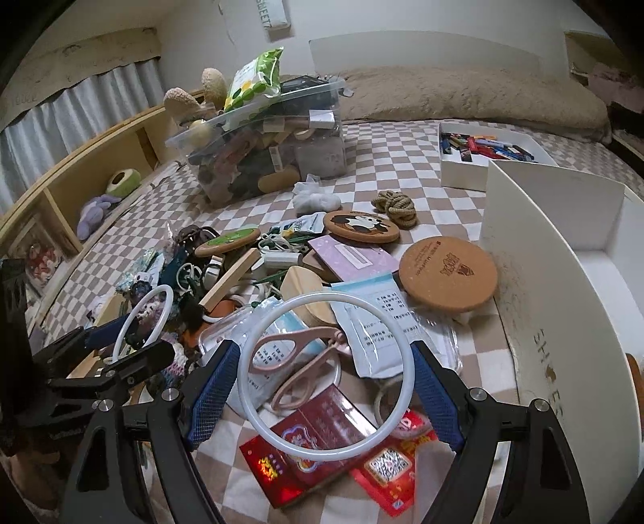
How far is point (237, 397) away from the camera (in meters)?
0.19

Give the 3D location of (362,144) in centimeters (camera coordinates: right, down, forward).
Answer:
(10.0, -34.4, 57.5)

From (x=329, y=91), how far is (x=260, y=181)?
234 millimetres

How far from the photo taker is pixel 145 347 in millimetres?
120

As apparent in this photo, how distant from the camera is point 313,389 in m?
0.19

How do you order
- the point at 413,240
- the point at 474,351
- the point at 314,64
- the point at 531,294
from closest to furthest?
the point at 531,294 → the point at 474,351 → the point at 413,240 → the point at 314,64

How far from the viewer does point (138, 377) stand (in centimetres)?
10.6

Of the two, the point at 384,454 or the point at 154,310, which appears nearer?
the point at 384,454

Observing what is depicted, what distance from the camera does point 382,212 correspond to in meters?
0.35

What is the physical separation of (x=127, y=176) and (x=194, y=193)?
419mm

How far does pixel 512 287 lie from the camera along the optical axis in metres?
0.16

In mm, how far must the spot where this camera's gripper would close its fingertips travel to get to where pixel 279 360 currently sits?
71

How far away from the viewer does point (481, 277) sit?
0.19m

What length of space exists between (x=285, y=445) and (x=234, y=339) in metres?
0.13

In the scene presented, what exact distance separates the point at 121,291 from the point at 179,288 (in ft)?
0.45

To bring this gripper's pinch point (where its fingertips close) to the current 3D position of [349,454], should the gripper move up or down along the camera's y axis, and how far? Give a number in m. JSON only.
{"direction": "down", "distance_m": 0.034}

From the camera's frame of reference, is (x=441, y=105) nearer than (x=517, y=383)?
No

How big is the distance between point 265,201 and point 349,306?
348 millimetres

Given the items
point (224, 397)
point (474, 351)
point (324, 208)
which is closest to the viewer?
point (224, 397)

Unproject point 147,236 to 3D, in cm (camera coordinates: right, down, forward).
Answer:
(-41.6, -9.6, 47.1)

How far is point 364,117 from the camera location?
74.2cm

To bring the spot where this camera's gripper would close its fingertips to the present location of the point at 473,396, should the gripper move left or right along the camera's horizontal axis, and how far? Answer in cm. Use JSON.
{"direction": "right", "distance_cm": 5.0}

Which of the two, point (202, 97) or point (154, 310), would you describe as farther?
point (202, 97)

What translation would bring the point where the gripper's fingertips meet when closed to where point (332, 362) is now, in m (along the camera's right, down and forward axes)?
(0.006, 0.035, 0.072)

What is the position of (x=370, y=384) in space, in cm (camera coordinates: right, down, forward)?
(3.6, 8.4, 18.0)

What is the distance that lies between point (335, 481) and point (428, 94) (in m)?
0.97

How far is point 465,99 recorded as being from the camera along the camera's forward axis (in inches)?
22.71
